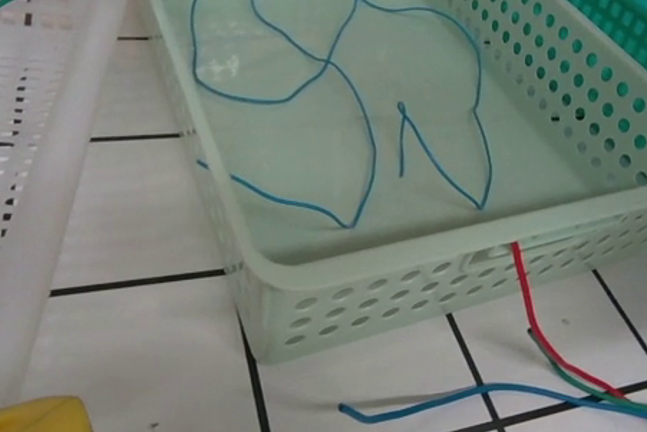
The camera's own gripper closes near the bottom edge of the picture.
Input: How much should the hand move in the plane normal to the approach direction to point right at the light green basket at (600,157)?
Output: 14.5 cm right and 5.0 cm down
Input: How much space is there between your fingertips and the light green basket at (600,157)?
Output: 30.5 cm
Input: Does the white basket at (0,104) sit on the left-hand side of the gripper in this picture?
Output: yep
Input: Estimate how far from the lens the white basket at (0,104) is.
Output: 31.1 cm
